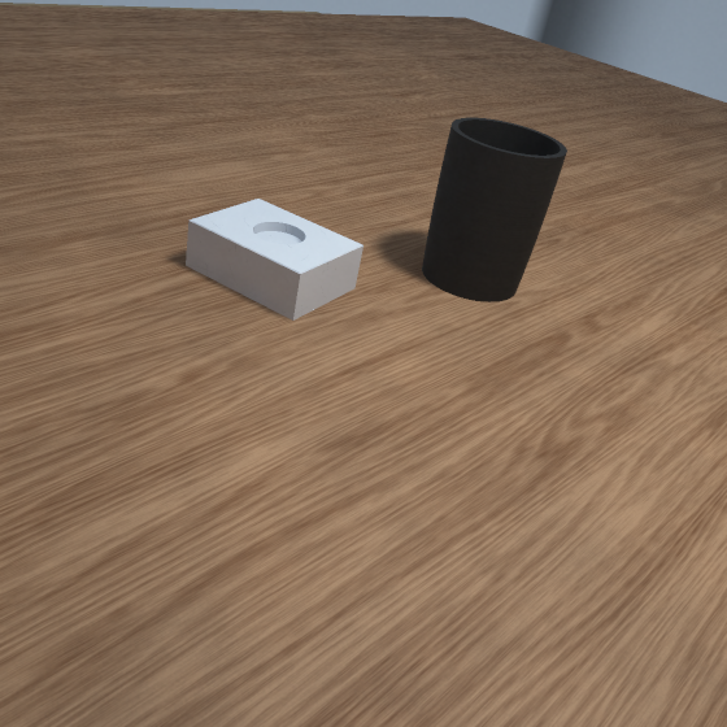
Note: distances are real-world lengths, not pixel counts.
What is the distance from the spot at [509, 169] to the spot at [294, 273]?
Approximately 0.115m
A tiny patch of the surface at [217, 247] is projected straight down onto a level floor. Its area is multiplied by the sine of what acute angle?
Approximately 0 deg
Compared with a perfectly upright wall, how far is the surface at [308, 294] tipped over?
Approximately 0 deg
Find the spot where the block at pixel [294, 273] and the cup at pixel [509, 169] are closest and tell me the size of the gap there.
Approximately 0.045m
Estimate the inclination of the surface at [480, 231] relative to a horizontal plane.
Approximately 88 deg
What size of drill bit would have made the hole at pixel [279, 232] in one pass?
Approximately 0.026m
